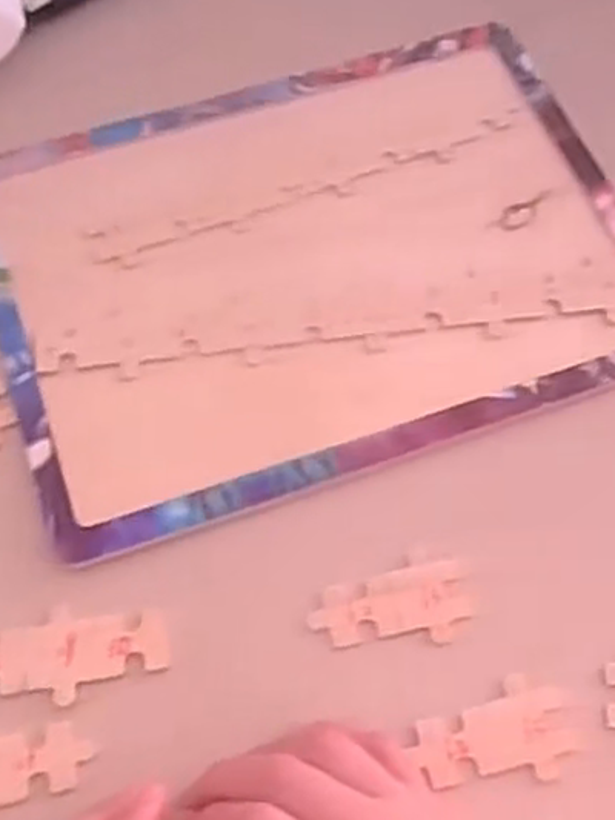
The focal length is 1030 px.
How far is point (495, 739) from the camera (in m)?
0.374
